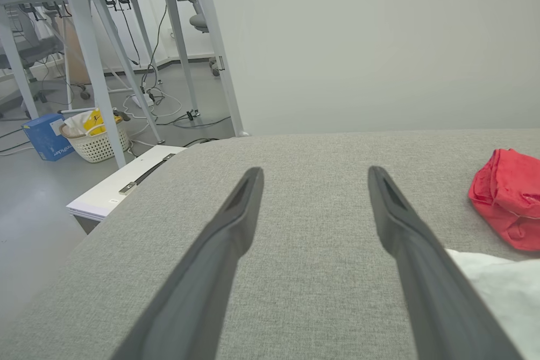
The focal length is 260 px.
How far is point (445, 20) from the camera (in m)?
0.532
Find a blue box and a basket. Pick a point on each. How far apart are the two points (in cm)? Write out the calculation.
Blue box: pixel (53, 146), depth: about 126.8 cm
Basket: pixel (91, 145), depth: about 122.0 cm
Difference across the image: about 24.6 cm
Depth difference = 126.8 - 122.0 = 4.8 cm
Distance = sqrt(difference across the image^2 + depth difference^2) = sqrt(24.6^2 + 4.8^2) = 25.1 cm
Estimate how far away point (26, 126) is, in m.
1.202
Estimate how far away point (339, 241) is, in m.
0.250
